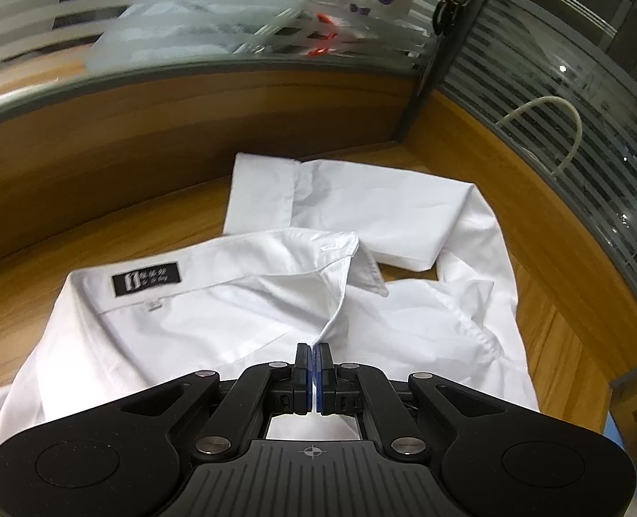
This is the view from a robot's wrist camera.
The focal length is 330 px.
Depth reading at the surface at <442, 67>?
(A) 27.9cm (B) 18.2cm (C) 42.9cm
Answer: C
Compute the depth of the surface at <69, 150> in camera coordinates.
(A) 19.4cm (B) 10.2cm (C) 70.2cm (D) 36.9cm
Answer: A
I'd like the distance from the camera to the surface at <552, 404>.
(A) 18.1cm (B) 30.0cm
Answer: B
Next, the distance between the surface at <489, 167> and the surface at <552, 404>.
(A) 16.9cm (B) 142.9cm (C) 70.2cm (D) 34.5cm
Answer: D
